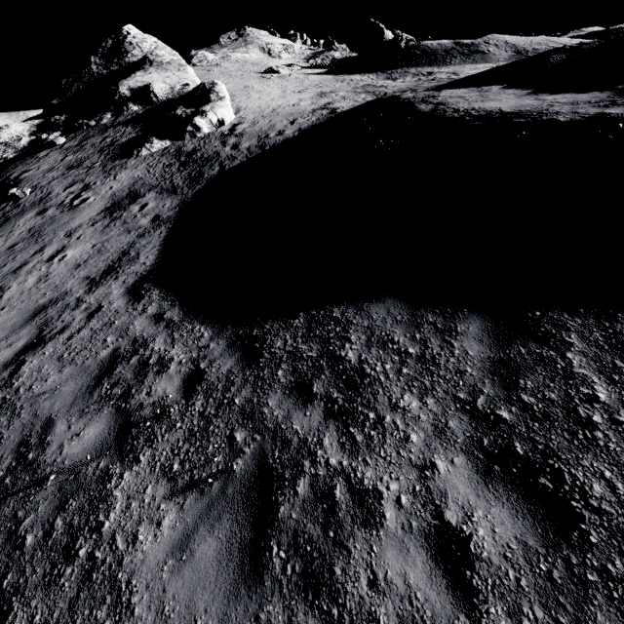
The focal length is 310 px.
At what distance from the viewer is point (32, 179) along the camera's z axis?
19422 mm

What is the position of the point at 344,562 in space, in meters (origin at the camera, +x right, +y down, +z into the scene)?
(0.31, 2.36, 2.95)

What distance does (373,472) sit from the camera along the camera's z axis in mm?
3438

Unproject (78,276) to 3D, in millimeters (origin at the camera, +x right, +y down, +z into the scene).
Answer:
(-6929, -1056, 9258)

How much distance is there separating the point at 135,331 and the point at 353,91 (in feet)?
88.7

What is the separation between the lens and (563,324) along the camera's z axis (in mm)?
4184

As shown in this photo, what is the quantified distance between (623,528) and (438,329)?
8.67 ft

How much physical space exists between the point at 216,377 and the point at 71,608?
2.86 meters

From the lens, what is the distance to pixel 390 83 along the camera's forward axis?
2820 cm

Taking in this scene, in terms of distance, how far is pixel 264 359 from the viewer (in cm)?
505

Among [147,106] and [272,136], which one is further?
[147,106]

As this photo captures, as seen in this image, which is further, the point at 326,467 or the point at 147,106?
the point at 147,106

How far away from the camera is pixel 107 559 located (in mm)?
3412

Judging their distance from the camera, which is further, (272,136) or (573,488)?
(272,136)

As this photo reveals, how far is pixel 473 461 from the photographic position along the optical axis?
3.31 m

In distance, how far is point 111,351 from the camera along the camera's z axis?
20.1 ft

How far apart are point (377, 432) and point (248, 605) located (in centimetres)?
206

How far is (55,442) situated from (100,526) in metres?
1.84

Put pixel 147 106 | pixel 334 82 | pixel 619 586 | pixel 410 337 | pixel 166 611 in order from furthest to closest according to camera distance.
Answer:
1. pixel 334 82
2. pixel 147 106
3. pixel 410 337
4. pixel 166 611
5. pixel 619 586

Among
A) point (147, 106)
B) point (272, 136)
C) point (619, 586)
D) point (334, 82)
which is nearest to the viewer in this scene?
point (619, 586)

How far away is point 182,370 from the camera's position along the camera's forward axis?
5.38 meters

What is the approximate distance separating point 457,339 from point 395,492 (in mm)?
2231

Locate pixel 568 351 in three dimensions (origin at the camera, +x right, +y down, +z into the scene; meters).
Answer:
(3.21, 0.49, 3.90)
